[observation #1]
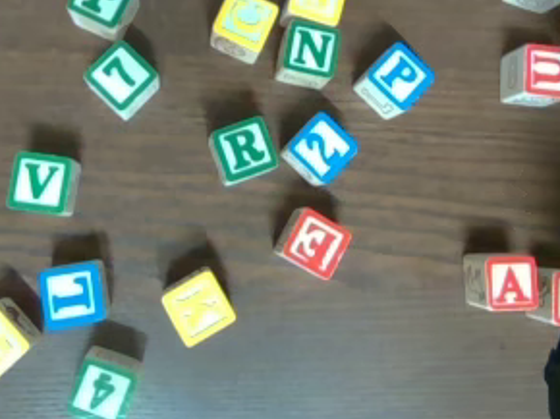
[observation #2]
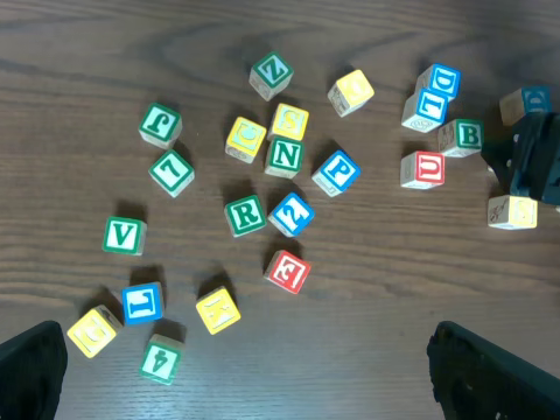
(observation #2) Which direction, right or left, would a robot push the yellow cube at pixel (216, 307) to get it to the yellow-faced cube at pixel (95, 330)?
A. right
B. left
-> B
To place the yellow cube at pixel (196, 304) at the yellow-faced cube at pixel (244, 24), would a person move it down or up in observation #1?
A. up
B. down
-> A
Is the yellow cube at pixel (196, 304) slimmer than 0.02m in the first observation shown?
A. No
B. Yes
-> A
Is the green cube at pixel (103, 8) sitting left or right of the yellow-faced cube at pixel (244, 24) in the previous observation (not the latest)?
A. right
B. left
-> B
